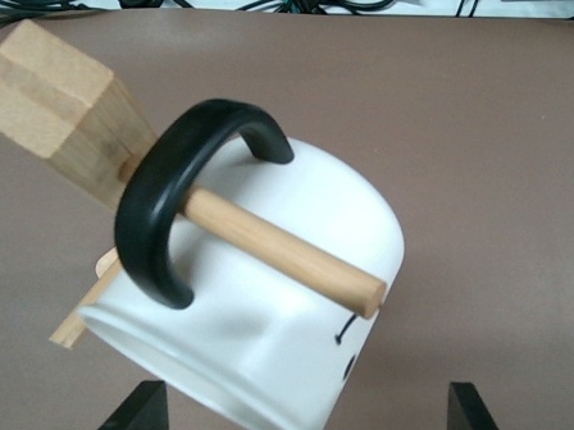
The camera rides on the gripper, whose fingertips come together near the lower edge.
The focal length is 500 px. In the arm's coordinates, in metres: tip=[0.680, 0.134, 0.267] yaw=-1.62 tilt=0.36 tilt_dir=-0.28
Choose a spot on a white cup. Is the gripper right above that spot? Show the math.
White cup: at (262, 348)
Where the gripper would land: (307, 410)
Error right in the picture ≈ -0.013 m
Error up in the picture ≈ 0.020 m
Picture right, in the arm's axes = (cos(yaw), sin(yaw)) = (cos(-1.62), sin(-1.62)) = (-0.049, -0.999)
Picture up, in the arm's axes = (-sin(yaw), cos(yaw)) = (0.999, -0.049)
Move = error right * picture right + error up * picture up = -0.013 * (-0.049, -0.999) + 0.020 * (0.999, -0.049) = (0.021, 0.012) m
New position = tip + move = (0.680, 0.134) + (0.021, 0.012) = (0.701, 0.146) m
Length of the move = sqrt(0.021^2 + 0.012^2) = 0.024 m
Lined up (within 0.02 m)? 0.024 >= 0.02, so no
